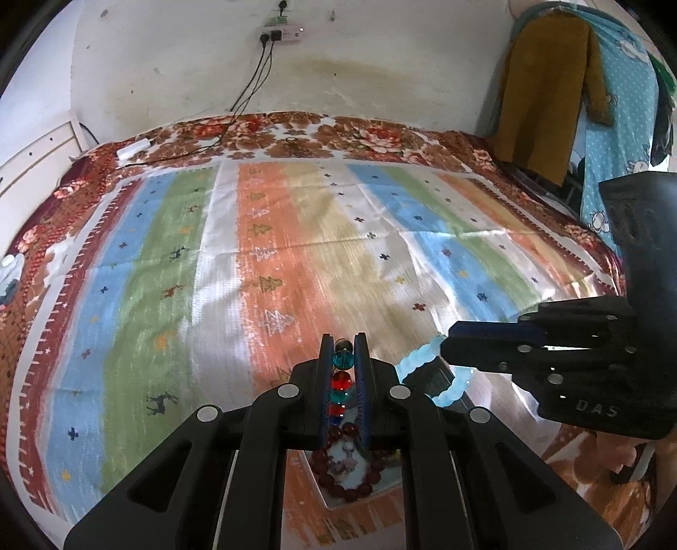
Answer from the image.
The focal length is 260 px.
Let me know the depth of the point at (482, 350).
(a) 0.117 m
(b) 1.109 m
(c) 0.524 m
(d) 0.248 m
(a) 0.117 m
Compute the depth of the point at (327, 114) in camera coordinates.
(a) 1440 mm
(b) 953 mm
(b) 953 mm
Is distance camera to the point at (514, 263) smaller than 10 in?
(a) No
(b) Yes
(a) No
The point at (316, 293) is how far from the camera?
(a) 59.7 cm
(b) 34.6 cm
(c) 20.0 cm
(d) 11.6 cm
(b) 34.6 cm
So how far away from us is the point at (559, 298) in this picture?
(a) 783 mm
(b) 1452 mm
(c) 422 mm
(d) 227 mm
(c) 422 mm
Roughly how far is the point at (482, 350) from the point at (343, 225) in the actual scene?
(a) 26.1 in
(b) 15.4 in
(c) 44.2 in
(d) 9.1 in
(b) 15.4 in
